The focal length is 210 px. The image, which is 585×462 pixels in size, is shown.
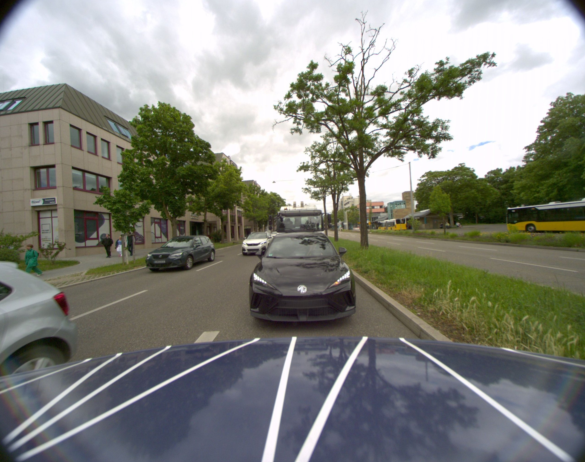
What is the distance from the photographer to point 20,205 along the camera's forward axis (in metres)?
16.0

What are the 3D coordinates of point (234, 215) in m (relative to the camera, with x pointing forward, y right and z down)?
(40.17, -11.09, -2.92)

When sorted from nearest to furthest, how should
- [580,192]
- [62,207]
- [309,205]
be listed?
[309,205] < [62,207] < [580,192]

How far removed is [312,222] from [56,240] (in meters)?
19.7

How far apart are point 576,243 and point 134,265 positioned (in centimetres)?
2418

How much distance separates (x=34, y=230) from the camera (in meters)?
16.0

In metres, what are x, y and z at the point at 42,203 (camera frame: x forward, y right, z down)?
(15.75, -18.45, -2.05)

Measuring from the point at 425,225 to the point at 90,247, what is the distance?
54274mm

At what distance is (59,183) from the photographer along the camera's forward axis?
51.2ft

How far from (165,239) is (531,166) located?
145 feet

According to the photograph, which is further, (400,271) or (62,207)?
(62,207)

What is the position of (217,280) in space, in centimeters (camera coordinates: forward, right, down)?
(767, -272, 180)

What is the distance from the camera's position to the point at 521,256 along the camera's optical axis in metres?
10.4

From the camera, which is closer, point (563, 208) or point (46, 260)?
point (46, 260)

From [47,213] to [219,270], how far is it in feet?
55.7

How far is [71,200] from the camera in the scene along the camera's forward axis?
52.5ft

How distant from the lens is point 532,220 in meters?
22.0

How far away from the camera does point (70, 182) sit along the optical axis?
16.1 m

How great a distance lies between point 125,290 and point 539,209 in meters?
33.6

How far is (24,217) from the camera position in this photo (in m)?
15.9

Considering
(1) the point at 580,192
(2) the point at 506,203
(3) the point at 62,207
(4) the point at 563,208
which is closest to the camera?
(3) the point at 62,207

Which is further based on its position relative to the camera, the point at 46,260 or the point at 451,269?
the point at 46,260

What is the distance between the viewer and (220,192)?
886 inches
